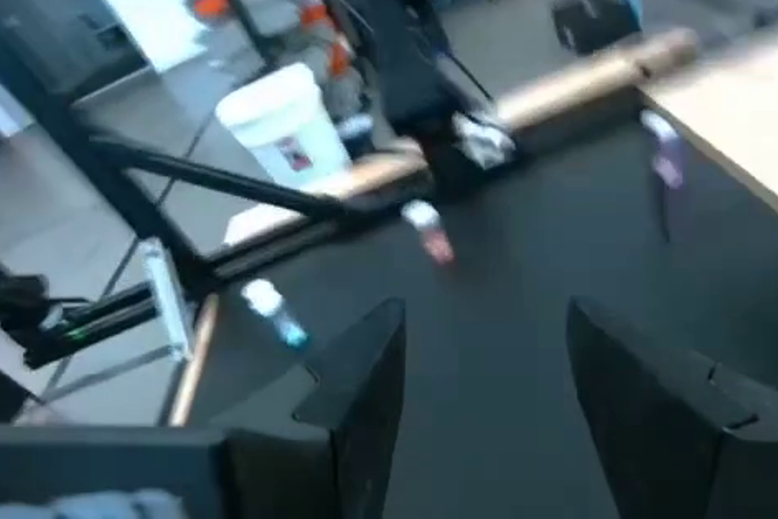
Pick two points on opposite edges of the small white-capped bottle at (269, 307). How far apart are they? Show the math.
Actual span ≈ 8.2 cm
Edges: (250, 281), (299, 346)
Apparent span = √((299 − 250)² + (346 − 281)²) = 81 px
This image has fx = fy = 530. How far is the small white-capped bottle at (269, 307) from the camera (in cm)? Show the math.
Depth = focal length × actual span ÷ apparent span = 530 × 8.2 ÷ 81 = 53.7 cm
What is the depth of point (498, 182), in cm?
63.8
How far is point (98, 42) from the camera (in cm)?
483.1
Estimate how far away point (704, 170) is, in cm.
51.9
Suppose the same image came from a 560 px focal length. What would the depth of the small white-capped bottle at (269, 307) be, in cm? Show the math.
Depth = focal length × actual span ÷ apparent span = 560 × 8.2 ÷ 81 = 56.7 cm
